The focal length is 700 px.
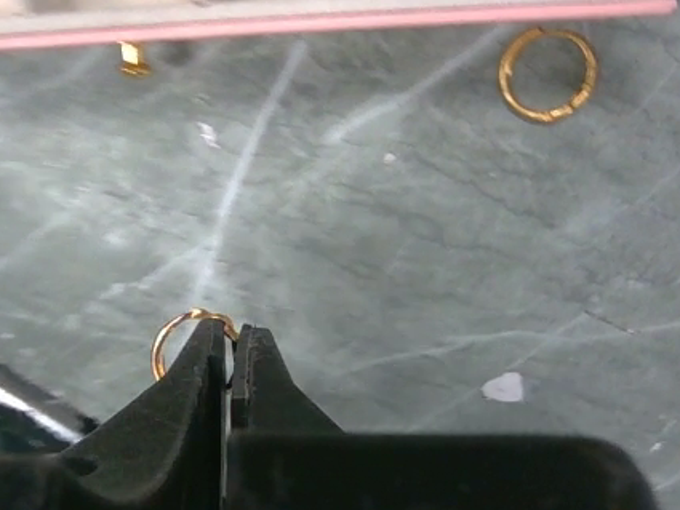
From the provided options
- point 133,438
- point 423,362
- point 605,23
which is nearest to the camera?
point 133,438

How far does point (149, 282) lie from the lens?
0.603 ft

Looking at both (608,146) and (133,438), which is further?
(608,146)

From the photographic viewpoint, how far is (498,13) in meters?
0.137

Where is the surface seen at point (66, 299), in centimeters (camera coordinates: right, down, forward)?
(-7.6, 1.2, 18.5)

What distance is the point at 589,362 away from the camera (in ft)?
0.615

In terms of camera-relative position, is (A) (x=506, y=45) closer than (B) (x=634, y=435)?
Yes

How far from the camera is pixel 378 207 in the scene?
178 millimetres

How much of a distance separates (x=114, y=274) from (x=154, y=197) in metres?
0.025

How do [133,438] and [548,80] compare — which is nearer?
[133,438]

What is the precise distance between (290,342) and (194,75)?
0.074 m

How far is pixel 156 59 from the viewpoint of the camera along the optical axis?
16.9 cm

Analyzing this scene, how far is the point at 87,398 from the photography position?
0.633 ft

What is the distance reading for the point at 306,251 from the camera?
0.181 meters

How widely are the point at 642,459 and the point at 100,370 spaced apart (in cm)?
15.0

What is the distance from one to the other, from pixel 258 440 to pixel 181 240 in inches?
5.94

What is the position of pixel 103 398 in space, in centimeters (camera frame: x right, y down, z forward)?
(-6.8, 4.1, 19.3)

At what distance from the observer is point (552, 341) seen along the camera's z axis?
0.611 feet

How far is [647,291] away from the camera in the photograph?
7.18 inches

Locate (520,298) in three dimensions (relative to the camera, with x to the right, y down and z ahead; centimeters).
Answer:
(4.6, 1.1, 18.3)

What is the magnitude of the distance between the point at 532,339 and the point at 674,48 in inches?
3.02

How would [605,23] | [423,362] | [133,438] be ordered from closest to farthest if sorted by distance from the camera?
1. [133,438]
2. [605,23]
3. [423,362]

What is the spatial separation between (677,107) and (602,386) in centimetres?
7.2
